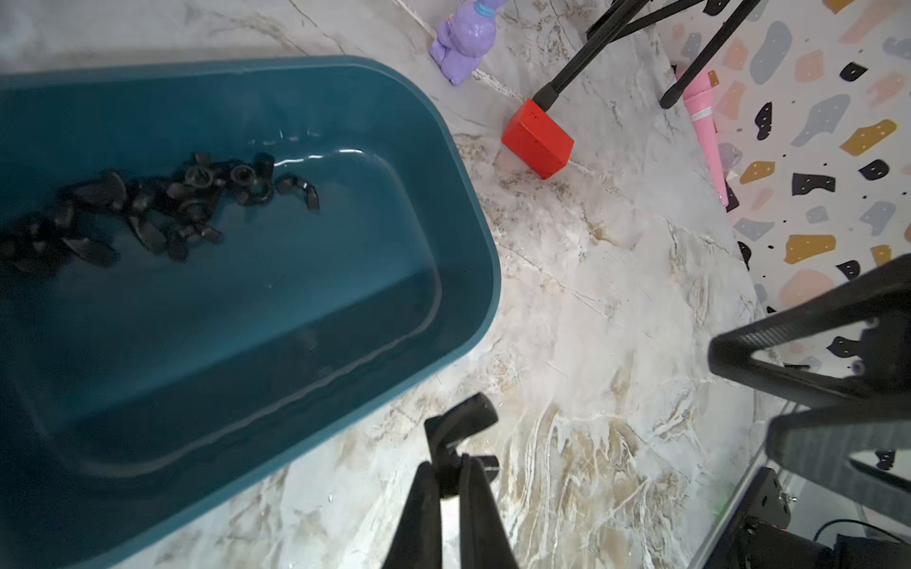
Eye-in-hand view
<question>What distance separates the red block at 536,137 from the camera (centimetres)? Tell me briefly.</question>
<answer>The red block at 536,137 sits 27.1 cm from the camera.</answer>
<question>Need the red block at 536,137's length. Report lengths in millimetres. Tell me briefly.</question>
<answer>The overall length of the red block at 536,137 works out to 60 mm.</answer>
